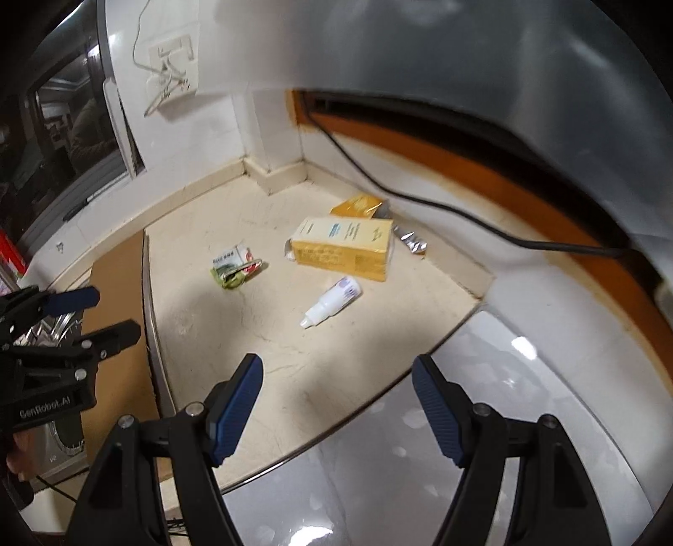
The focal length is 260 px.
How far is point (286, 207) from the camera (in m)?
0.421
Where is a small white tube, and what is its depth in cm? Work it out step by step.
Location: (347, 289)
Endpoints: (301, 325), (356, 282)
Size in the image = √((356 − 301)² + (325 − 282)²) = 70 px
Physical size ≈ 7.4 cm
Distance from the camera = focal length × physical size / size in the image = 260 × 7.4 / 70 = 27.5 cm
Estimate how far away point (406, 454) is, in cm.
18.0
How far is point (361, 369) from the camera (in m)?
0.235
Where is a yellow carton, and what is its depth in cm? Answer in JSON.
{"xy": [347, 245], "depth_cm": 28.5}
